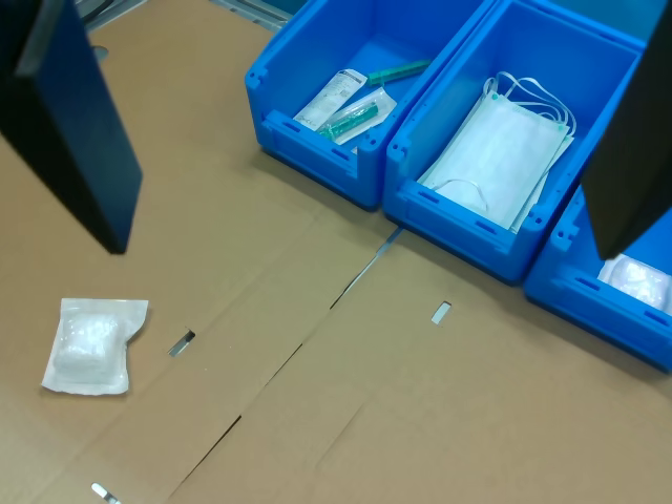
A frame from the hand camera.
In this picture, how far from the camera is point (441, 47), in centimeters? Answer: About 74.3 cm.
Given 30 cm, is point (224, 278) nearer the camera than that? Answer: no
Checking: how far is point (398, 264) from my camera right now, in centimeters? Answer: Roughly 62.3 cm.
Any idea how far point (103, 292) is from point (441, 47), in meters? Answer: About 0.454 m apart.
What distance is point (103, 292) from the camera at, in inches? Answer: That's 22.6 in.
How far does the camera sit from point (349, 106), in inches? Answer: It's about 28.0 in away.
